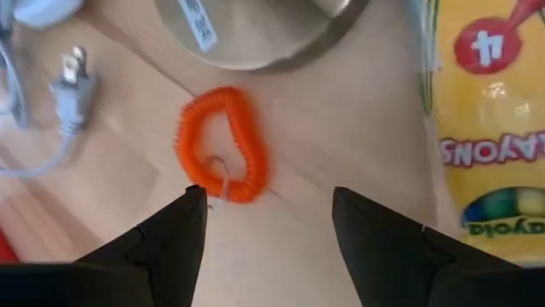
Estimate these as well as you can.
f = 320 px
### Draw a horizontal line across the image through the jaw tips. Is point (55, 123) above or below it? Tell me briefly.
In the image, point (55, 123) is above the jaw tips.

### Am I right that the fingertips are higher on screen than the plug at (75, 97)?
No.

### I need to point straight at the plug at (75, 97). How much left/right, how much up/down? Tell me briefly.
The move is 10.4 cm to the left and 2.2 cm up.

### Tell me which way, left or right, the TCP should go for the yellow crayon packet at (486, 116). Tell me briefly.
Right.

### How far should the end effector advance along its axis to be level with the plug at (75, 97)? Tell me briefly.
Roughly 7.9 cm ahead of the tips.

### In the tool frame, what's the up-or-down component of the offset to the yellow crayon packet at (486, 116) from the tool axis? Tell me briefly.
Nudge it 3.4 cm up.

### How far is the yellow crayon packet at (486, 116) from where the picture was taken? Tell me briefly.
It's roughly 8.7 cm from the lens.

